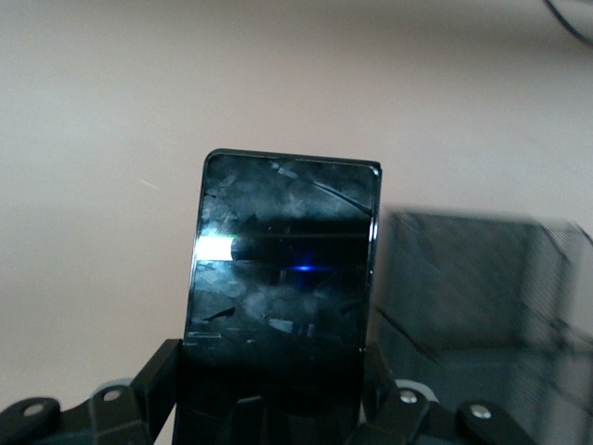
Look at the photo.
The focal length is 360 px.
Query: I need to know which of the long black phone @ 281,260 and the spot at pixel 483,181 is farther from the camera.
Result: The spot at pixel 483,181.
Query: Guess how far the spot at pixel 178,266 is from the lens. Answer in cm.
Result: Around 44.3 centimetres.
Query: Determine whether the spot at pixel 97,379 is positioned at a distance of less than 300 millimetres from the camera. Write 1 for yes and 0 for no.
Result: 0
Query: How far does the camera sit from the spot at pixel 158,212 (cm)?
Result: Around 43.1 centimetres.
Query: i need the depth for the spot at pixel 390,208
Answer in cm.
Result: Around 48.9 centimetres.
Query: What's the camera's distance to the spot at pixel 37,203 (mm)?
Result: Around 404 millimetres.
